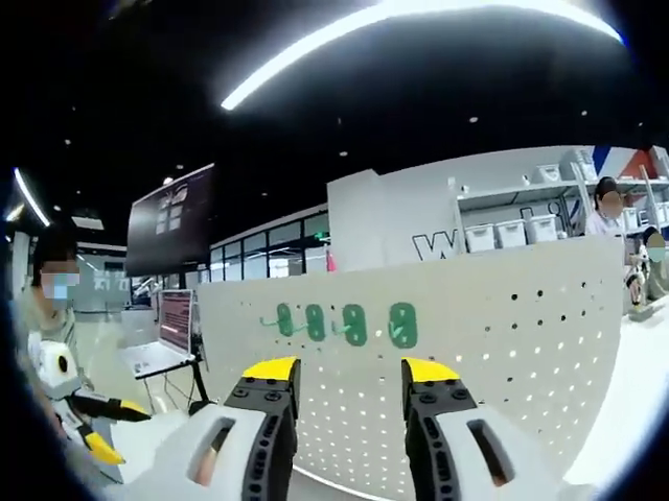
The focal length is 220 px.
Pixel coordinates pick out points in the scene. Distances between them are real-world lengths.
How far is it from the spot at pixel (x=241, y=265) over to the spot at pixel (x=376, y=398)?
541.4 centimetres
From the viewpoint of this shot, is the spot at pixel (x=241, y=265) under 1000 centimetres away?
Yes
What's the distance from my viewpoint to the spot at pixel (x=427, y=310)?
18.4 centimetres
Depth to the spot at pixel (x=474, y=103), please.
160.3 centimetres
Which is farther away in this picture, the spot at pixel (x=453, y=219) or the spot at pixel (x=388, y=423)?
The spot at pixel (x=453, y=219)
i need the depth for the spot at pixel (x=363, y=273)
21.7 centimetres
